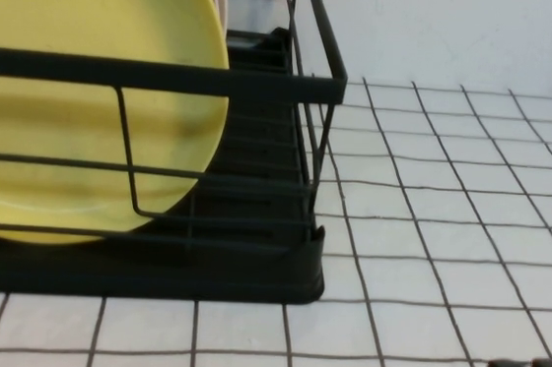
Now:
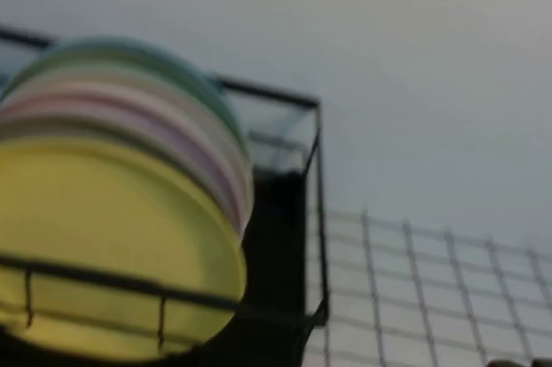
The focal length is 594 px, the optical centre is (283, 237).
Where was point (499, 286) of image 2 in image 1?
[531, 133]
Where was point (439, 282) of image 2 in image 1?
[461, 137]
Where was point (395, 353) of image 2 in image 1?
[427, 210]
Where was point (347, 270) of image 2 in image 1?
[351, 137]
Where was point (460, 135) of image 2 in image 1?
out of view
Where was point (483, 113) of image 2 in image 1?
out of view
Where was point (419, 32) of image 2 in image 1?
out of view
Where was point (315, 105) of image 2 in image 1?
out of view
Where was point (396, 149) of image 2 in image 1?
out of view
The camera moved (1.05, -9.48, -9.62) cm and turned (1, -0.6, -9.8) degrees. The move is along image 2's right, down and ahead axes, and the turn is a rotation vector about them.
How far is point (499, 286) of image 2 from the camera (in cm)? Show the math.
Same point in image 1: (531, 133)
Lens distortion: small
With the camera's turn undone = (531, 133) rotated by (-1, 0.6, 9.8) degrees = (551, 187)
Disparity in y = 187 − 286 = -99 px
Pixels from centre = 187 − 237 = -50 px
Depth = (focal length × move down − pixels from centre × move ahead) ÷ disparity = (594 × (-9.48) − (-50) × (-9.62)) ÷ (-99) = (-5631.12 − 481) ÷ (-99) = -6112.12 ÷ (-99) = 61.7 cm
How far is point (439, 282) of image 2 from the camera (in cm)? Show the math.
Same point in image 1: (461, 137)
Lens distortion: small
With the camera's turn undone = (461, 137) rotated by (-1, 0.6, 9.8) degrees = (481, 180)
Disparity in y = 180 − 282 = -102 px
Pixels from centre = 180 − 237 = -57 px
Depth = (focal length × move down − pixels from centre × move ahead) ÷ disparity = (594 × (-9.48) − (-57) × (-9.62)) ÷ (-102) = (-5631.12 − 548.34) ÷ (-102) = -6179.46 ÷ (-102) = 60.6 cm
